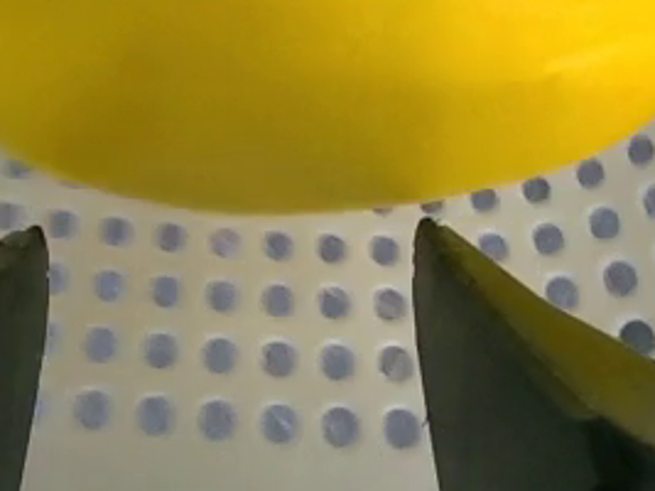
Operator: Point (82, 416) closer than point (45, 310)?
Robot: no
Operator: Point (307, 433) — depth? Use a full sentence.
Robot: The distance between the camera and point (307, 433) comes out to 18.7 cm.
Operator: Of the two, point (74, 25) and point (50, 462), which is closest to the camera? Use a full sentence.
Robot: Of point (74, 25) and point (50, 462), nearest the camera position is point (74, 25).
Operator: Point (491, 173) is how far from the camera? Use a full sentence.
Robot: The estimated depth of point (491, 173) from the camera is 16.0 cm.
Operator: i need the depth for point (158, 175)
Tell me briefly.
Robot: The range from the camera to point (158, 175) is 15.8 cm.
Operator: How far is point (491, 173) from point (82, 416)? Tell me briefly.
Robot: Point (491, 173) and point (82, 416) are 8.6 cm apart.
